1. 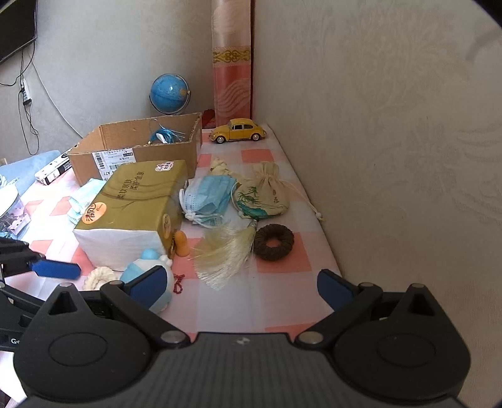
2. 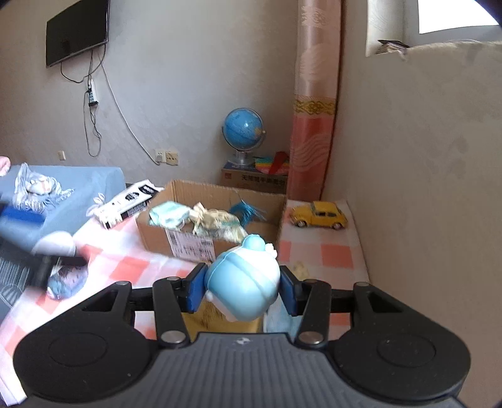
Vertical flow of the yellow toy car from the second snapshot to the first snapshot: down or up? up
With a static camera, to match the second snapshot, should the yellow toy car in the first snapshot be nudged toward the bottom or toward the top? toward the bottom
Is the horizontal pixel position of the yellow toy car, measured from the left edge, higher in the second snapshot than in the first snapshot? yes
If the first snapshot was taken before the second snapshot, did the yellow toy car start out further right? no
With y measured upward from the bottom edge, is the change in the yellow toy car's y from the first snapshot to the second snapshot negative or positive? negative
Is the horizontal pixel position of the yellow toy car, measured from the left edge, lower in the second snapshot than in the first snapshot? no
